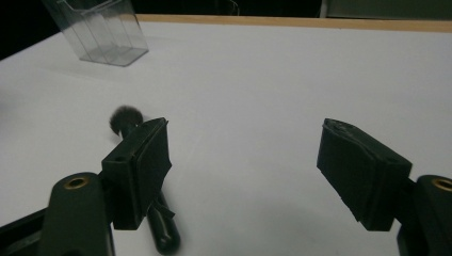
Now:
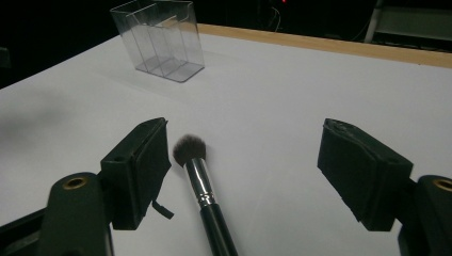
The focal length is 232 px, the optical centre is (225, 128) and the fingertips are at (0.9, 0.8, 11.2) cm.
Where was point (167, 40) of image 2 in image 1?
[109, 31]
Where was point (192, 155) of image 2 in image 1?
[127, 122]
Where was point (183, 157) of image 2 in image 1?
[118, 125]
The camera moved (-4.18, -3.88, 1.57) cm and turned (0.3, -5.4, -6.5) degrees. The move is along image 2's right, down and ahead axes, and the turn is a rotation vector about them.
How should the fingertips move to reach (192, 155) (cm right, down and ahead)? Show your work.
Same point in image 1: (127, 122)
Lens distortion: small
With the camera's turn undone = (127, 122) rotated by (-0.3, 5.4, 6.5) degrees = (153, 114)
Parallax in y = 114 - 155 = -41 px
Pixels from centre = 114 - 128 = -14 px
Depth = (focal length · move down - pixels from centre · move ahead) / parallax = (232 · (-3.88) - (-14) · 1.57) / (-41) = (-900.16 - (-21.98)) / (-41) = -878.18 / (-41) = 21.4 cm
Right of the camera = (x - centre x) · depth / focal length = (192 - 225) · 21.4 / 232 = -3.0 cm
Down from the camera = (y - centre y) · depth / focal length = (155 - 128) · 21.4 / 232 = 2.5 cm
From the fingertips = (right, down, depth) - fingertips = (-3.0, 2.5, 21.4) - (0.9, 0.8, 11.2) = (-3.9, 1.7, 10.2) cm
Between the fingers? no
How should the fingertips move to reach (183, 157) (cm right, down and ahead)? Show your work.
Same point in image 1: (118, 125)
Lens distortion: small
With the camera's turn undone = (118, 125) rotated by (-0.3, 5.4, 6.5) degrees = (144, 116)
Parallax in y = 116 - 157 = -41 px
Pixels from centre = 116 - 128 = -12 px
Depth = (focal length · move down - pixels from centre · move ahead) / parallax = (232 · (-3.88) - (-12) · 1.57) / (-41) = (-900.16 - (-18.84)) / (-41) = -881.32 / (-41) = 21.5 cm
Right of the camera = (x - centre x) · depth / focal length = (183 - 225) · 21.5 / 232 = -3.9 cm
Down from the camera = (y - centre y) · depth / focal length = (157 - 128) · 21.5 / 232 = 2.7 cm
From the fingertips = (right, down, depth) - fingertips = (-3.9, 2.7, 21.5) - (0.9, 0.8, 11.2) = (-4.8, 1.9, 10.3) cm
Between the fingers? no
